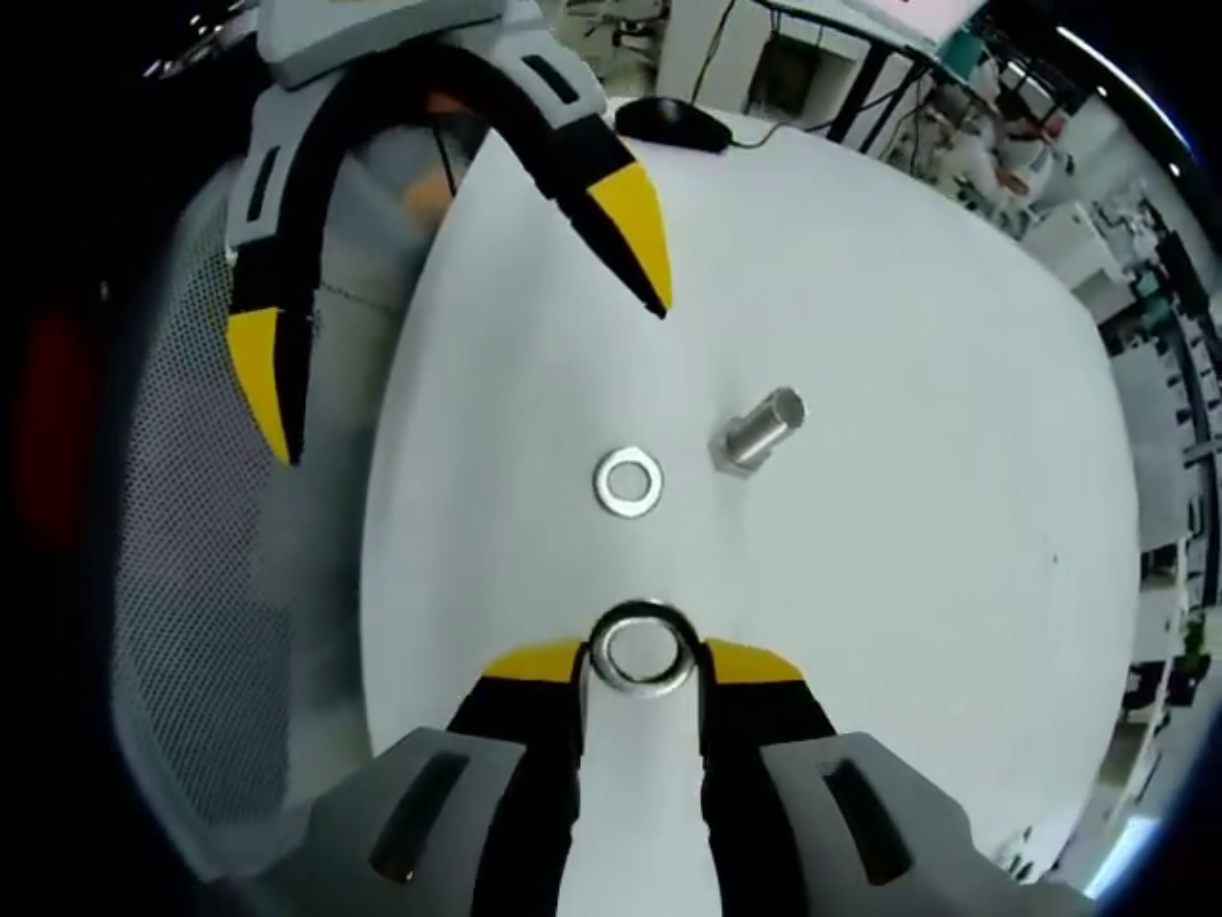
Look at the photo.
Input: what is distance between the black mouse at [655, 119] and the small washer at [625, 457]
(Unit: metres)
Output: 0.308
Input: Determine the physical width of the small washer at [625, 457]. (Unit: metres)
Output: 0.034
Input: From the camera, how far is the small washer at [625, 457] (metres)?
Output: 0.209
